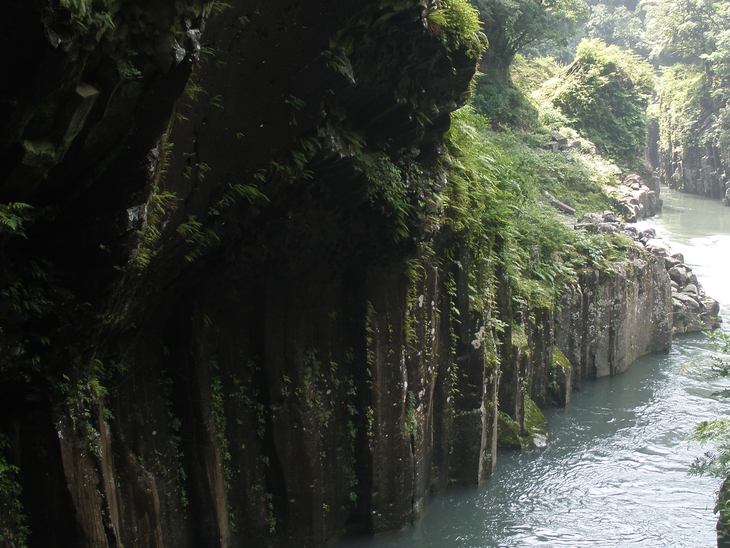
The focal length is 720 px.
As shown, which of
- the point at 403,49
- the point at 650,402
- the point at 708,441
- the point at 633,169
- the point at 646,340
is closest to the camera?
the point at 403,49

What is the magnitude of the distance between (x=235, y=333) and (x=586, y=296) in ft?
34.7

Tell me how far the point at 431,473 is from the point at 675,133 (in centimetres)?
4659

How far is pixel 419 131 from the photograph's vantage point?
9.80 meters

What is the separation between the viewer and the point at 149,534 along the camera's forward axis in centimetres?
808

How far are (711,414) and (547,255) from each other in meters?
5.10

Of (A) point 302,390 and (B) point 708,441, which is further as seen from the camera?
(B) point 708,441

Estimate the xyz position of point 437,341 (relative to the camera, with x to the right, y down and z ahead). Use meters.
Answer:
(1.17, 1.10, 11.65)

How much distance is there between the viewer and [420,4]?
8.27 m

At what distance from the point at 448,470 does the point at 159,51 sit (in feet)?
29.6

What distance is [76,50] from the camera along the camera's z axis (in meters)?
4.68

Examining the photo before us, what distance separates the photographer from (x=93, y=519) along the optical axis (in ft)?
21.5

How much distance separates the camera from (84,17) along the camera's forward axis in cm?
462

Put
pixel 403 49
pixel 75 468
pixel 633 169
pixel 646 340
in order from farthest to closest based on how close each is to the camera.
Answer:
1. pixel 633 169
2. pixel 646 340
3. pixel 403 49
4. pixel 75 468

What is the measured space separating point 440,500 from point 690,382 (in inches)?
370

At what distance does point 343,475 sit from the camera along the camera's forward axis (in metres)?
10.5

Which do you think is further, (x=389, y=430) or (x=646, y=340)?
(x=646, y=340)

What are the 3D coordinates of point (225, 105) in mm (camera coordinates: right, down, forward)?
(-1423, -1717, 7496)

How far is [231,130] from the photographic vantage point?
25.2 ft

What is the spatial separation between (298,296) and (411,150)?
8.52 ft

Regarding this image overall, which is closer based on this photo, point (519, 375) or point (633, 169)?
point (519, 375)

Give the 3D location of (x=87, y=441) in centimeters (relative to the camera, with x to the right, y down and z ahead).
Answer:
(-254, 154, 665)

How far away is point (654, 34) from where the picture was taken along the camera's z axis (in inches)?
2155
